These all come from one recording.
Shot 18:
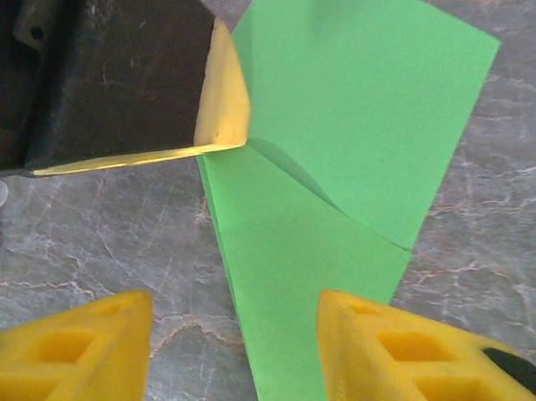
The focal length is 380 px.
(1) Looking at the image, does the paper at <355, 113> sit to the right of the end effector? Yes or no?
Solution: Yes
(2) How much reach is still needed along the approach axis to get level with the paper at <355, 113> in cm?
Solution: Roughly 8.3 cm.
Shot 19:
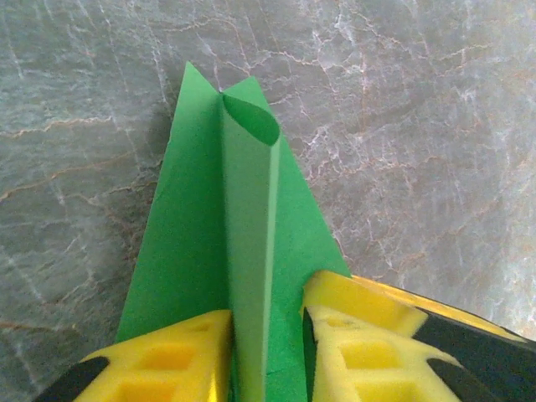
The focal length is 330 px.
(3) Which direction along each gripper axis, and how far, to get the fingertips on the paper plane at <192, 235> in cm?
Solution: 2.2 cm left, 2.1 cm up and 1.4 cm forward to reach the paper plane at <192, 235>.
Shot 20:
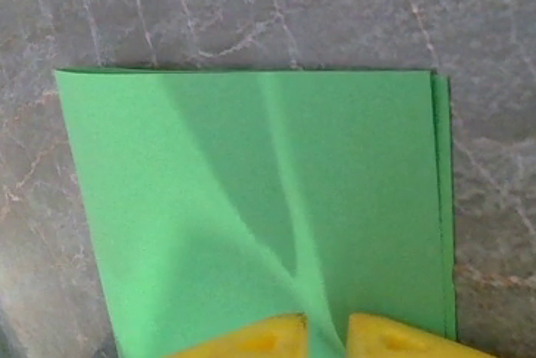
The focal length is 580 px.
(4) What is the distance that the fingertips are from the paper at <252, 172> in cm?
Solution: 3.0 cm, roughly.
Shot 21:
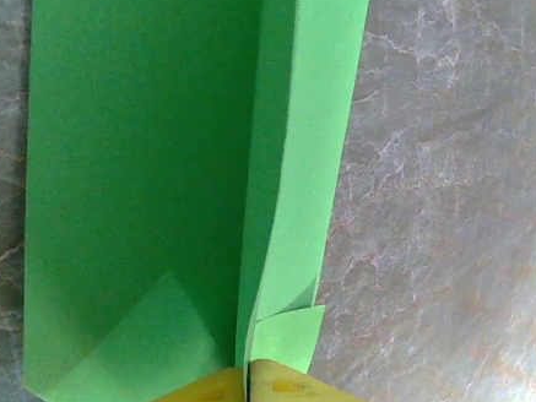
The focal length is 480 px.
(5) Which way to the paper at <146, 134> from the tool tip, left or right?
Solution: Left!
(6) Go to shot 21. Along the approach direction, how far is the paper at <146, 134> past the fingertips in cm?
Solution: 2.9 cm or so.
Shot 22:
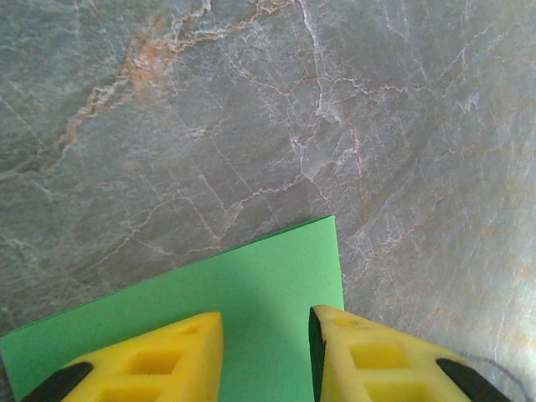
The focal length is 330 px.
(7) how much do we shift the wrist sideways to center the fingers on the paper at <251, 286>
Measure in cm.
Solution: Around 0.5 cm left.
